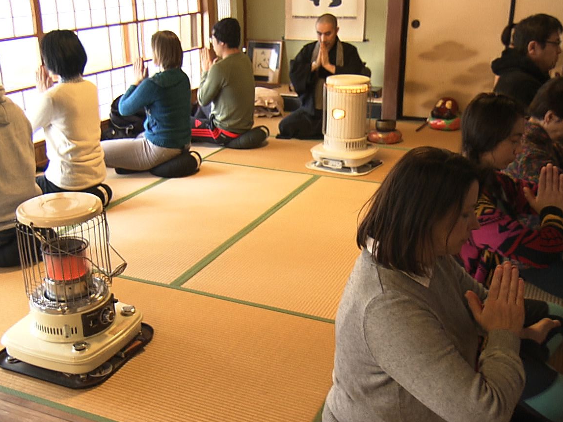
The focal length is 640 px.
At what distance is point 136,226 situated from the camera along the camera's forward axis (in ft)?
11.8

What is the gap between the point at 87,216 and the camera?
82.4 inches

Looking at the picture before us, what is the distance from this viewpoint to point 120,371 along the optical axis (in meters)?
2.29

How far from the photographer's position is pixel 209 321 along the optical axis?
2.59 meters

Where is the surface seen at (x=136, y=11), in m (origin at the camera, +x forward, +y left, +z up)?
(5.68, 1.31, 1.80)

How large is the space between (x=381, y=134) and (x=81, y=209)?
3694 mm

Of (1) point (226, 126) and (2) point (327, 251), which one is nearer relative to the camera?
(2) point (327, 251)

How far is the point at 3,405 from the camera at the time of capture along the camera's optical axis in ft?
6.84

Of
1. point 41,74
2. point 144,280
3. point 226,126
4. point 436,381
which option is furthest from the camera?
point 226,126

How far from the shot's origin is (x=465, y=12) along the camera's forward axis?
18.7ft

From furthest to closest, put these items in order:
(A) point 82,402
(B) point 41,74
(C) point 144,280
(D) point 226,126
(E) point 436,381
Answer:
(D) point 226,126 > (B) point 41,74 > (C) point 144,280 > (A) point 82,402 > (E) point 436,381

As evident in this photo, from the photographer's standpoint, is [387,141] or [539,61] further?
[387,141]

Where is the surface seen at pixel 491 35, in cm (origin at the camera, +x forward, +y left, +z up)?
(569, -186, 157)

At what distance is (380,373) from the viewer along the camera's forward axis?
1.27m

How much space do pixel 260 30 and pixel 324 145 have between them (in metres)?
3.44

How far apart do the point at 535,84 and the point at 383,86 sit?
231 cm

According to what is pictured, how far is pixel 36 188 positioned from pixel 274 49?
4.81 m

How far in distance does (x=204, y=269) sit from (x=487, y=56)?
3908 mm

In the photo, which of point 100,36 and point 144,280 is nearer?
point 144,280

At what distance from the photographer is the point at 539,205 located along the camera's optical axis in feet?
7.32

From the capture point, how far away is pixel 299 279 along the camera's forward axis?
295 cm

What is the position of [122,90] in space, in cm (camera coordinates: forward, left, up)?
(566, 143, 108)

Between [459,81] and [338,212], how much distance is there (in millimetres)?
2783
